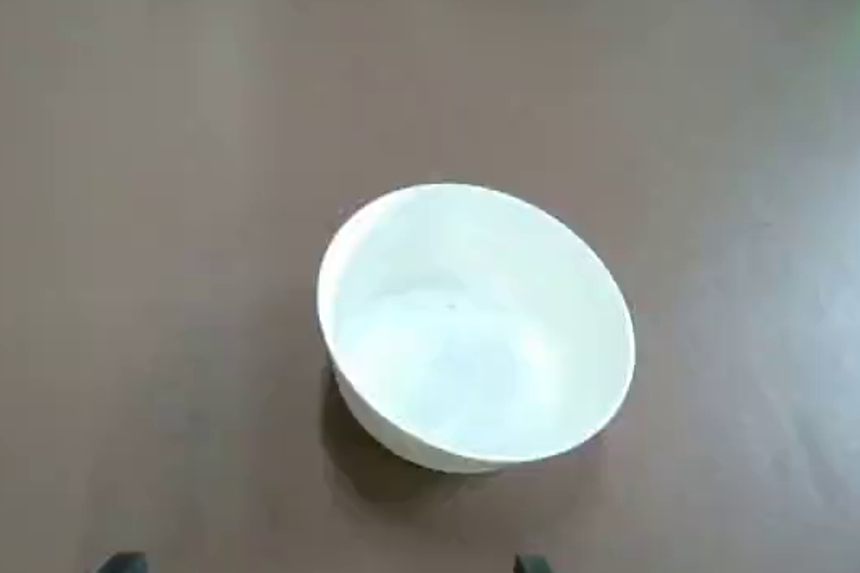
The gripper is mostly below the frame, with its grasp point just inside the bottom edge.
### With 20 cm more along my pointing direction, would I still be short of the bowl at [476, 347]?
Nope.

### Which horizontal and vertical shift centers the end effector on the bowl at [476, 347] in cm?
Move the gripper 5.1 cm to the right and 4.3 cm up.

